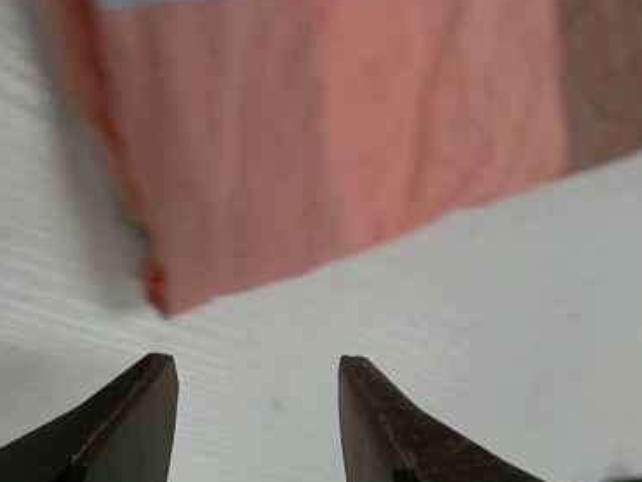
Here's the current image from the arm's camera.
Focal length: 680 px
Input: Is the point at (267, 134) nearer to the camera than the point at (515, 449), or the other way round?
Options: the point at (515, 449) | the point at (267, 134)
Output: the point at (267, 134)
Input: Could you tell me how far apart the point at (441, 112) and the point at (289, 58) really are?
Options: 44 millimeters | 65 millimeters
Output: 65 millimeters
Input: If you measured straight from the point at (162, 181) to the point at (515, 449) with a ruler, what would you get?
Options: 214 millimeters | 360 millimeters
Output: 214 millimeters
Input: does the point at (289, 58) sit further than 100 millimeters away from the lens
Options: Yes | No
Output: Yes
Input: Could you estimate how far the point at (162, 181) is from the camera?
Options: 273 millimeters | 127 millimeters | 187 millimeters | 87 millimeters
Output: 187 millimeters
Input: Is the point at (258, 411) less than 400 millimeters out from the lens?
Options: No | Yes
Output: Yes
